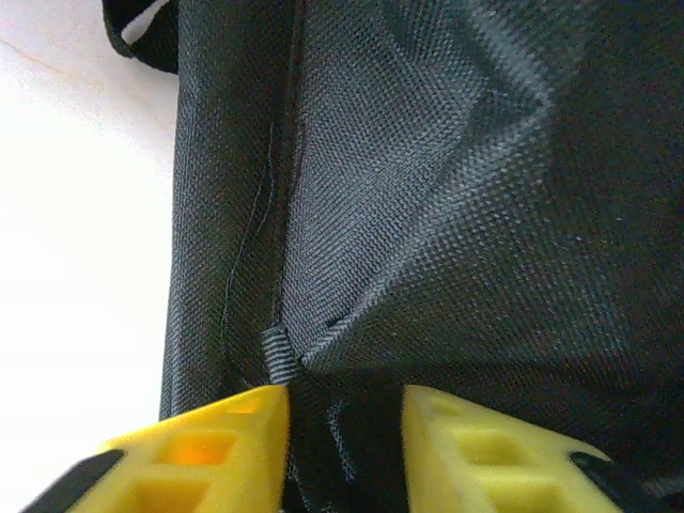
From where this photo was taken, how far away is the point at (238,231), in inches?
4.0 inches.
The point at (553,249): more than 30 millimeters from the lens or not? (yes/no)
Yes.
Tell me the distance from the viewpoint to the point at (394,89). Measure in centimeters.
8.6 centimeters.
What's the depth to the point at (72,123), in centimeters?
13.8 centimeters.
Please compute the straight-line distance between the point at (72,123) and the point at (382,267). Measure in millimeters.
122 millimeters.
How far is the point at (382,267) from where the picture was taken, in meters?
0.079 meters.
